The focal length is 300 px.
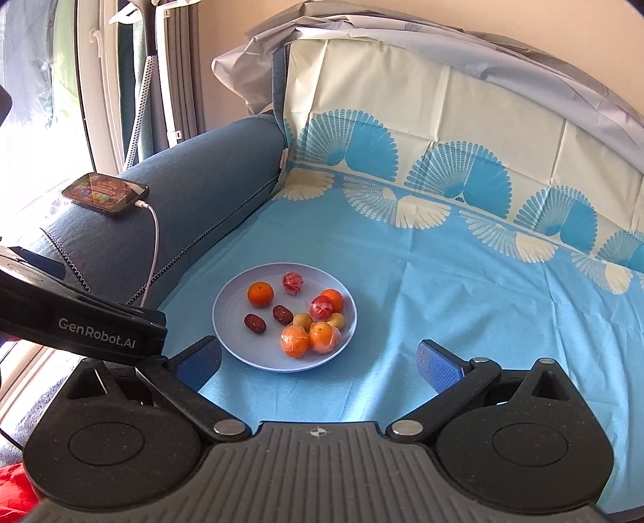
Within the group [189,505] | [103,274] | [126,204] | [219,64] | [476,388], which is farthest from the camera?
[219,64]

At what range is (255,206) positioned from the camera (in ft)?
2.176

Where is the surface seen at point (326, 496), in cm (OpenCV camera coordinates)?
(0.1, 3.7, 3.9)

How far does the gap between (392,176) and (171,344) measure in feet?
1.989

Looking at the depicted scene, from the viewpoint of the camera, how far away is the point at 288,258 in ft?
1.718

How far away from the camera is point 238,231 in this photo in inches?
22.80

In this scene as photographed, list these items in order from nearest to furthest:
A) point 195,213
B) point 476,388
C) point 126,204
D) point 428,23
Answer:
point 476,388 < point 126,204 < point 195,213 < point 428,23

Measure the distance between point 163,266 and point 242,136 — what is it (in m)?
0.361

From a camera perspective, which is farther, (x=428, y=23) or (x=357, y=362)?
(x=428, y=23)

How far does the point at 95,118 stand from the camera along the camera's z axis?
78.6 centimetres

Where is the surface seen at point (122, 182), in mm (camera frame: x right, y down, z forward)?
(-306, -136, 383)

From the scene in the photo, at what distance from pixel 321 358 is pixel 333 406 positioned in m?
0.064

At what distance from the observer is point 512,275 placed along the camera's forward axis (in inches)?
20.27

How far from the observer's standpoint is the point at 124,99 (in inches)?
28.45

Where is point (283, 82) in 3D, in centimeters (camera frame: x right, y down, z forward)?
(-9.4, -49.3, 68.3)

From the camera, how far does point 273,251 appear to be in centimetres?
53.4

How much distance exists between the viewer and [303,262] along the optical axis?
521 millimetres

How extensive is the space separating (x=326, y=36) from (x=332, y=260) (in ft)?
1.827

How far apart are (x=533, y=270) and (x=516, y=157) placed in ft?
0.905

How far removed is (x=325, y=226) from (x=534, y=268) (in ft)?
1.534

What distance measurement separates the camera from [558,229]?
60.0cm

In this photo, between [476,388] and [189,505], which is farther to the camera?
[476,388]

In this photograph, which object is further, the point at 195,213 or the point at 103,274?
the point at 195,213
